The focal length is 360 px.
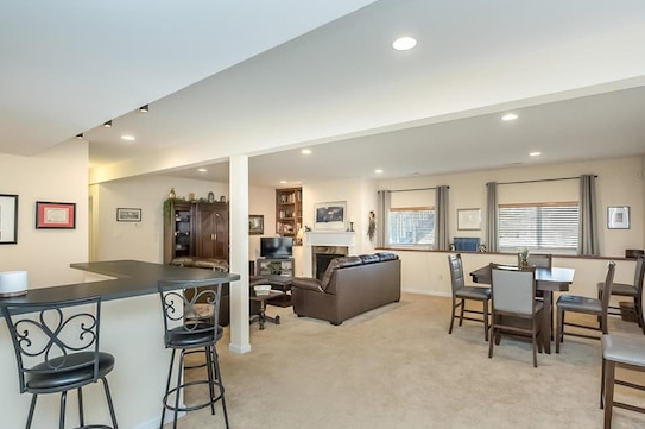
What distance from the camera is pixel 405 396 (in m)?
2.90

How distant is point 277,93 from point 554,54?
6.46 ft

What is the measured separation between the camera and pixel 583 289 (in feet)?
18.9

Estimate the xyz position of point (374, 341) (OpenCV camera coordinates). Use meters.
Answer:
(0.63, 1.52, 4.28)

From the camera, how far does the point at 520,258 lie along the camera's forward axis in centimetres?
476

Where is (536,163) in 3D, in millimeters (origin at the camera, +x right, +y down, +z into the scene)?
(3698, -880, 6117)

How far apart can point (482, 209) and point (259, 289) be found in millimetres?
4522

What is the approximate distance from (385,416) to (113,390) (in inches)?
73.0

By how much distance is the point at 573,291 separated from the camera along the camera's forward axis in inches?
231

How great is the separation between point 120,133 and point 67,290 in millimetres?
2691

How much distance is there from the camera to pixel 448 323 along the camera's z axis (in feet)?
16.6

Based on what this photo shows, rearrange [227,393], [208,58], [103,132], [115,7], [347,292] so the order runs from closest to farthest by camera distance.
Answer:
[115,7], [208,58], [227,393], [103,132], [347,292]

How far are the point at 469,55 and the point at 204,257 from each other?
661 centimetres

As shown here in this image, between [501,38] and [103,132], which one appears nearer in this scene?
[501,38]

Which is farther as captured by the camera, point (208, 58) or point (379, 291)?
point (379, 291)

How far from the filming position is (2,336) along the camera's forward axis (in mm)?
1971

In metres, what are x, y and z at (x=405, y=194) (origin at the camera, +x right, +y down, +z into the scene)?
(1.85, -0.44, 7.93)

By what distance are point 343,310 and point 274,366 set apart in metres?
1.73

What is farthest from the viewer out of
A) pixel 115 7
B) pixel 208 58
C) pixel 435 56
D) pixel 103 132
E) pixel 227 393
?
pixel 103 132

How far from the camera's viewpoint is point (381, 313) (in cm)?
570

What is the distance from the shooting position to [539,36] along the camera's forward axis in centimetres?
205

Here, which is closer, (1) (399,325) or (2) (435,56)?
(2) (435,56)

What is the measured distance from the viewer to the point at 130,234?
23.6 feet
